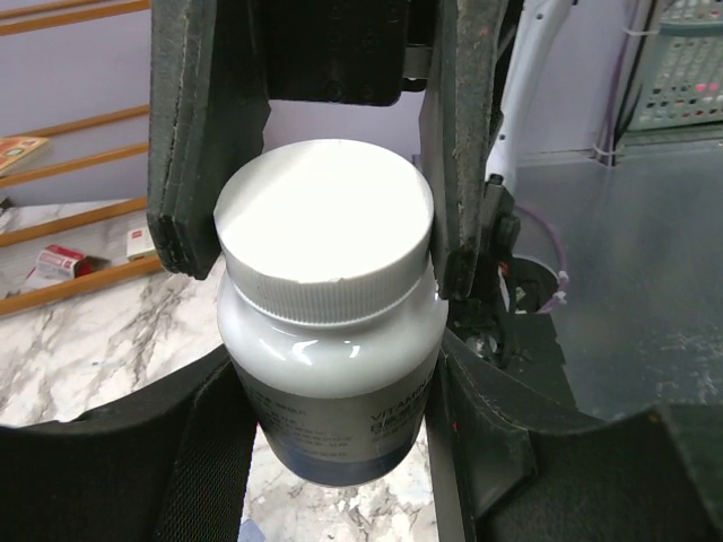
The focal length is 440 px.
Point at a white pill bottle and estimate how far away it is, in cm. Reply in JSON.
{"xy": [332, 313], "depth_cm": 7.1}
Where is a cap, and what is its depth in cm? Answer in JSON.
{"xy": [322, 219], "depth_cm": 7.4}
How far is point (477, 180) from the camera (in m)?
0.069
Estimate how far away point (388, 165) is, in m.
0.083
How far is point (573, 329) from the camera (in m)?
0.458
